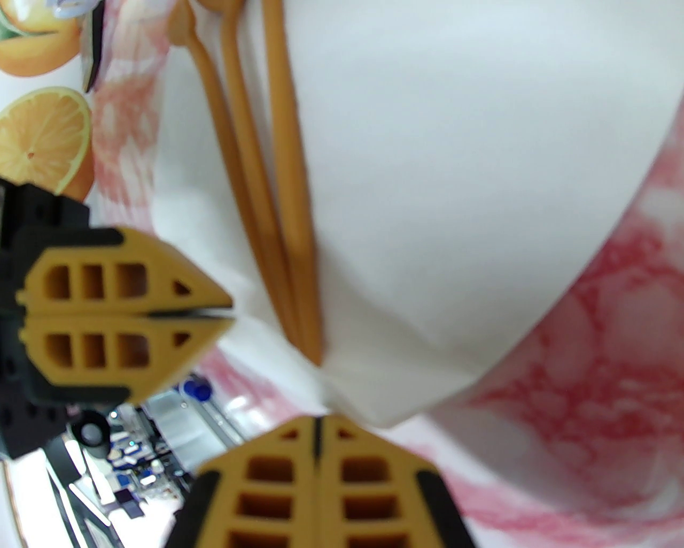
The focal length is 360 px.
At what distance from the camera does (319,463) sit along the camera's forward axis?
65mm

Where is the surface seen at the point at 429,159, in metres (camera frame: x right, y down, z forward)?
(0.024, -0.022, 0.074)

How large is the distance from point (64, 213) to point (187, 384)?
182 millimetres

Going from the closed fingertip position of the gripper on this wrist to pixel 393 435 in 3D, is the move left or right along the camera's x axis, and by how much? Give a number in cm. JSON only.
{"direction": "right", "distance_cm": 2.2}

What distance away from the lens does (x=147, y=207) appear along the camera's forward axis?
0.26 meters

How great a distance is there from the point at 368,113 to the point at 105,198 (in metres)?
0.49

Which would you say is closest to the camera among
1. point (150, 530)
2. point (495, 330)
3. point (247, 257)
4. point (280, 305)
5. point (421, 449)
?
point (495, 330)

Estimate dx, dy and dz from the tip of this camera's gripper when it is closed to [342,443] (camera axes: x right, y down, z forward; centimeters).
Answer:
(0.3, -0.7, -1.8)

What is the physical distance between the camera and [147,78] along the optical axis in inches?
7.90

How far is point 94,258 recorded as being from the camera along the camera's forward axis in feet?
0.28

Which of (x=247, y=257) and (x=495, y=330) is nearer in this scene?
(x=495, y=330)

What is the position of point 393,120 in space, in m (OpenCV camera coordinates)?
(0.017, -0.032, 0.077)

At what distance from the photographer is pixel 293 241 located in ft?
0.35

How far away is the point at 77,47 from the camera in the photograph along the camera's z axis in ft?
1.45

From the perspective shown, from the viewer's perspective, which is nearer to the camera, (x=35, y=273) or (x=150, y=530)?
(x=35, y=273)

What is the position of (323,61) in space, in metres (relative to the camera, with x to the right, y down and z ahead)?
(0.001, -0.054, 0.087)

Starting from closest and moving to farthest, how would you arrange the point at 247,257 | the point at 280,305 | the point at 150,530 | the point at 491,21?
the point at 491,21 → the point at 280,305 → the point at 247,257 → the point at 150,530

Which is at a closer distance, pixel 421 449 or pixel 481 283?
pixel 481 283

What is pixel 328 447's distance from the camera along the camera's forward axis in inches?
2.77

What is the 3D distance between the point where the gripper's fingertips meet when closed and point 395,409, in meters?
0.02

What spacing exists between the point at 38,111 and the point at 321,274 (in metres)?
0.67

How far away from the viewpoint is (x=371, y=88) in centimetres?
7.9

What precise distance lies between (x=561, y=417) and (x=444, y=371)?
35 mm

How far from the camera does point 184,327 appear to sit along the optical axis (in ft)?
0.30

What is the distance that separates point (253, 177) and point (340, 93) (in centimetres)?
4.2

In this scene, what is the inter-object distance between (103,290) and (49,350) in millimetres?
26

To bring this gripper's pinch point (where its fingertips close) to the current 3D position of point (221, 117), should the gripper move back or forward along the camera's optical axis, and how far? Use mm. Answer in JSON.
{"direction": "forward", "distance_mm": 35}
